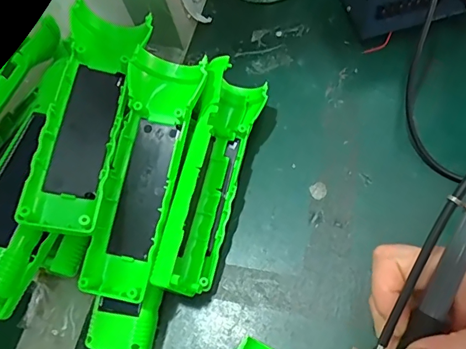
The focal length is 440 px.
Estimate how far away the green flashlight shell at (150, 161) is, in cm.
29.0
